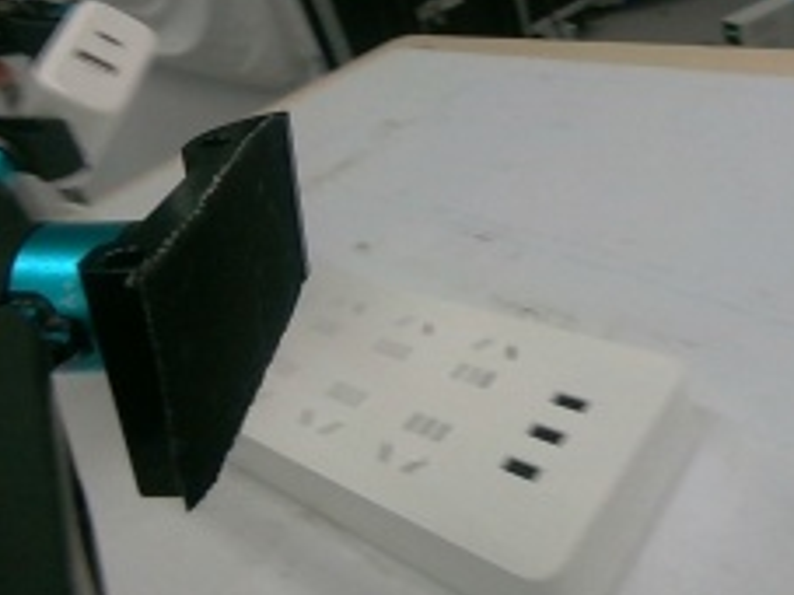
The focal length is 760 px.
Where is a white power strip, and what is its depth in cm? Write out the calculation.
Pixel: (466, 428)
Edge pixels: (412, 561), (519, 321)
Span in the image = sqrt((519 - 412)**2 + (561 - 321)**2) = 263 px
Real span ~ 8.9 cm
Distance from the camera = focal length * real span / span in the image = 760 * 8.9 / 263 = 25.7 cm
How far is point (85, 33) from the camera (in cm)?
25.2
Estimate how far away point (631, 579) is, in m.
0.22
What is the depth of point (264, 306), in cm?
9.8
